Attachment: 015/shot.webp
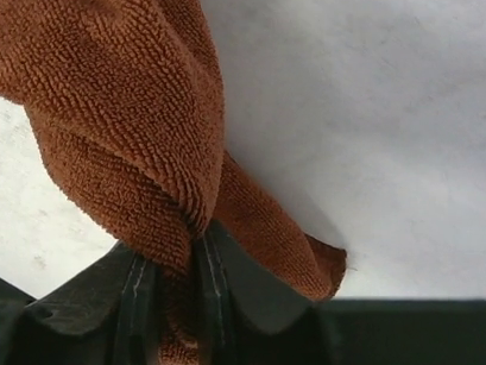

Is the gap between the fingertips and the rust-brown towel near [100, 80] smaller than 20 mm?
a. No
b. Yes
a
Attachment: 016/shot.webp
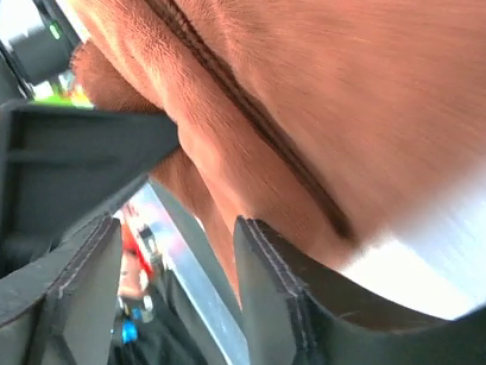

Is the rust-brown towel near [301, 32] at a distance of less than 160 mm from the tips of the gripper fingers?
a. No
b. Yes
b
